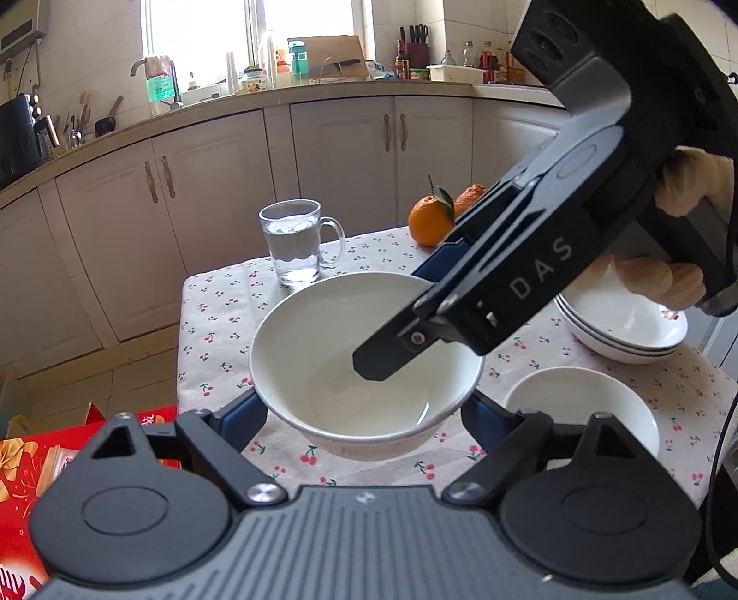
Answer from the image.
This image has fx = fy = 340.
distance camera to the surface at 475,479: 63 millimetres.
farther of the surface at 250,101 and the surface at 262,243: The surface at 262,243.
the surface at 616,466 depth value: 56 millimetres.
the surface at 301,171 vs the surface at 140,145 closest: The surface at 140,145.
